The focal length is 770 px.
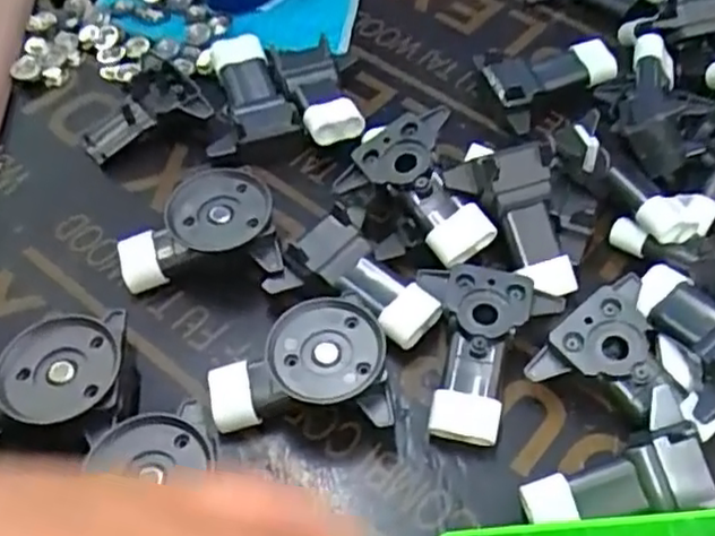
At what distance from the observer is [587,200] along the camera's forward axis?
0.332 metres

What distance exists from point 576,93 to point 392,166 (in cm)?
12.7

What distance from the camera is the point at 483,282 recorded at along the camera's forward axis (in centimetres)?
29.5

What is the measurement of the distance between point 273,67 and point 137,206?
0.314 ft

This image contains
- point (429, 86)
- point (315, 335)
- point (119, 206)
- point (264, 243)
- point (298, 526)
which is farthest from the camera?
point (429, 86)

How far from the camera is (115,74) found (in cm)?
40.6

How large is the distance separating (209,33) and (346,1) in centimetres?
7.6

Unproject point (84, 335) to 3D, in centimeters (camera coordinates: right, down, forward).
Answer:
(-9.8, 2.4, 28.3)

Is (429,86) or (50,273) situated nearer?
(50,273)

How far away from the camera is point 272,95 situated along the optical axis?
37.7cm

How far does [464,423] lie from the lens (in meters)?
0.276

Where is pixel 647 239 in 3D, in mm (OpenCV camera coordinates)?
(122, -12, 315)

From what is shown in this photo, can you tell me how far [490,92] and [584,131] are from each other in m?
0.077

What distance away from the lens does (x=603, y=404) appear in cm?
28.8

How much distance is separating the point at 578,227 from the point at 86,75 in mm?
265

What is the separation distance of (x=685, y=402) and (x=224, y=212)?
194mm

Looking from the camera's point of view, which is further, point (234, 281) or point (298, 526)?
point (234, 281)

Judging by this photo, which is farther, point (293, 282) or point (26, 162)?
point (26, 162)

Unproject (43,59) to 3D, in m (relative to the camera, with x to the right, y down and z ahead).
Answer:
(-0.161, -0.107, 0.409)

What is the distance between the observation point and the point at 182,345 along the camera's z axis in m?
0.311

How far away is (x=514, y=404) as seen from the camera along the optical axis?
11.60 inches

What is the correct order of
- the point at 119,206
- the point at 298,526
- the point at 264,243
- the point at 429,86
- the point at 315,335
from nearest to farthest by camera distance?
1. the point at 298,526
2. the point at 315,335
3. the point at 264,243
4. the point at 119,206
5. the point at 429,86

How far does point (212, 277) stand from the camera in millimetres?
319
